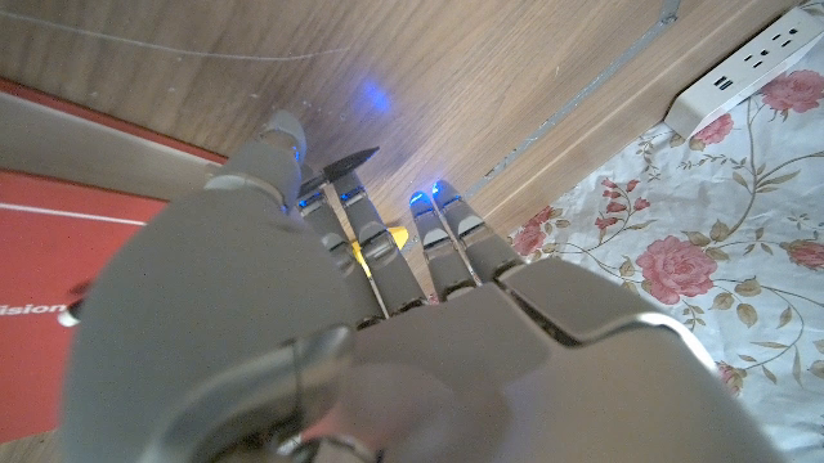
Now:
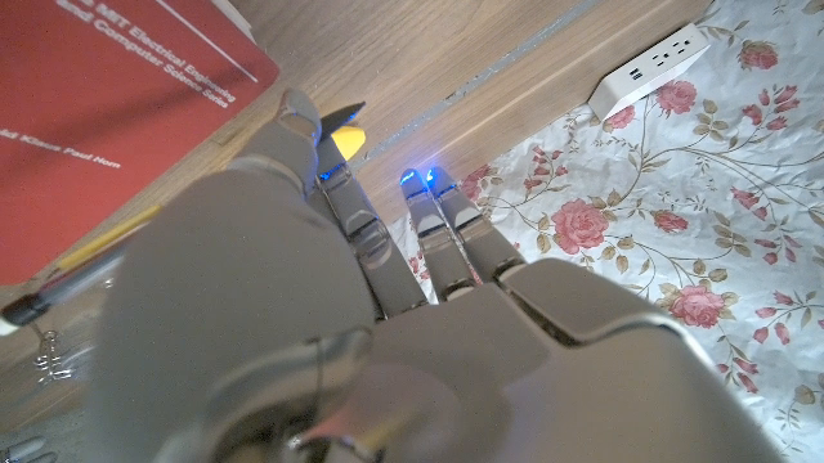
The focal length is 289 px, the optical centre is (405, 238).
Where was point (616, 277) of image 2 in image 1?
[740, 331]
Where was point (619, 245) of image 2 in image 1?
[739, 290]
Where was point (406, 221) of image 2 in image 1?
hidden
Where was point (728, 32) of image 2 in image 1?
out of view
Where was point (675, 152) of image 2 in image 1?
[805, 161]
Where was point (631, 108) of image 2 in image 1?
[727, 117]
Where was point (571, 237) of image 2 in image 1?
[665, 283]
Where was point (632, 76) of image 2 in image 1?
[719, 86]
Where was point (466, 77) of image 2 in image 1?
[504, 154]
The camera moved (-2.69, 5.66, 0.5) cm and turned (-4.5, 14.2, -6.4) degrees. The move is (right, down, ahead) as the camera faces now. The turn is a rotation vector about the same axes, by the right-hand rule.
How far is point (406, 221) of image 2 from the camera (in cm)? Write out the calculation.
Match in image 1: hidden, so can't triangulate
Depth ≈ 57.5 cm
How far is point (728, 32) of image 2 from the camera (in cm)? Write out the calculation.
Match in image 1: out of view, so can't triangulate
Depth ≈ 43.2 cm
